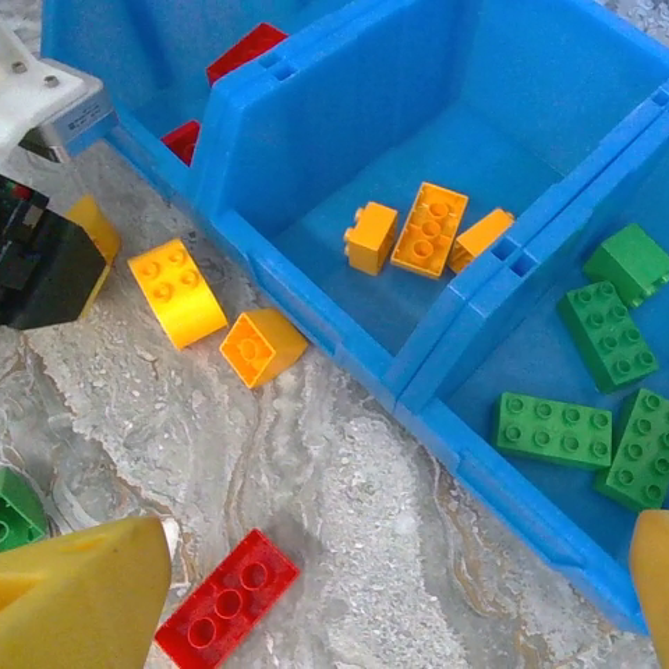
- Picture a shutter sliding down over the image from the top. Which gets covered first: the green lego at pixel (619,358) or the red lego at pixel (252,577)?
- The green lego
- Starting above the green lego at pixel (619,358), does the gripper need to move right in the image to reach the red lego at pixel (252,577)?
- No
- To put a marker next to the green lego at pixel (619,358) on the side nearest the red lego at pixel (252,577), should it go on the right or left of the green lego at pixel (619,358) in the photo?
- Left
- Scanning the photo from top to bottom, which of the red lego at pixel (252,577) or the small green brick at pixel (632,261) would you reach first?
- The small green brick
